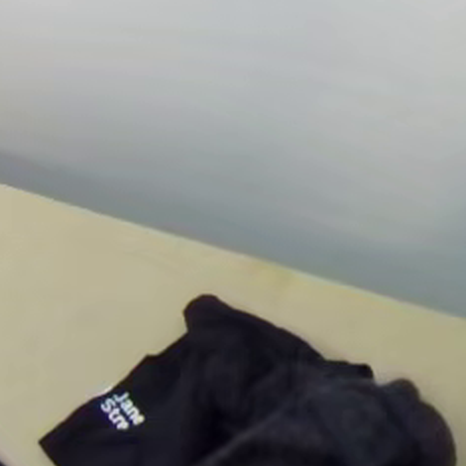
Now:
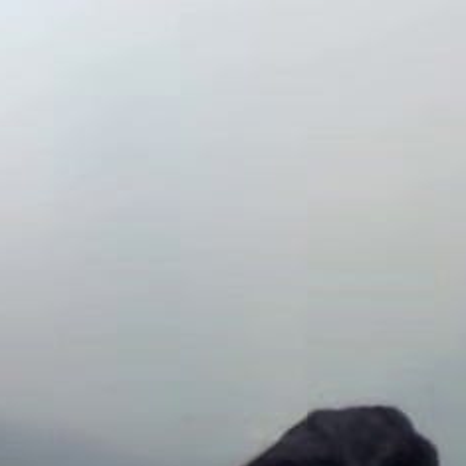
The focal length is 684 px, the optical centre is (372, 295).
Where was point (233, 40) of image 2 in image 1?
out of view
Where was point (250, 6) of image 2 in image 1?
out of view
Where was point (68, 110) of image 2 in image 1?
out of view
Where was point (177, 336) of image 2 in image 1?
out of view
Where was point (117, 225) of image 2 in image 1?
out of view
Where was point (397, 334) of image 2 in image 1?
out of view
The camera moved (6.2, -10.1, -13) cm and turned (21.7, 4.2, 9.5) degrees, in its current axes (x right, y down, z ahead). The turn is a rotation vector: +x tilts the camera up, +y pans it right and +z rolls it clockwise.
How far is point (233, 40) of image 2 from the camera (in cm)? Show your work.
Same point in image 1: out of view, so can't triangulate
Depth: about 51.1 cm
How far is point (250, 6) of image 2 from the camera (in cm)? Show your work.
Same point in image 1: out of view, so can't triangulate
Depth: about 49.6 cm
